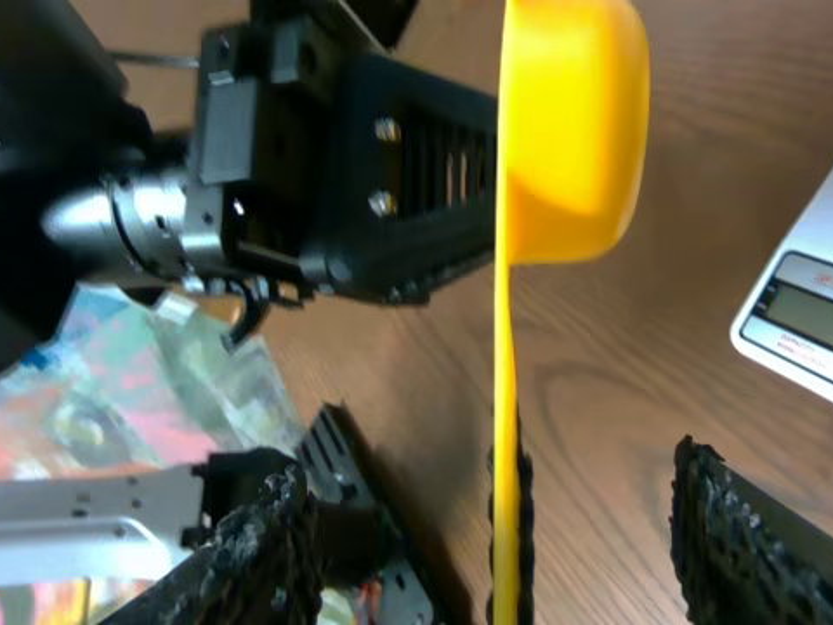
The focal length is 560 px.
[request] how far left right up down to get on the scoop at (573,85)
(A) 0.018 m right, 0.066 m down (B) 0.018 m right, 0.066 m up
[reply] (B) 0.018 m right, 0.066 m up
[request] How far does the TCP still need to travel forward to reach the level of the scoop at (573,85)?
(A) 0.165 m (B) 0.078 m (C) 0.037 m (D) 0.018 m
[reply] (C) 0.037 m
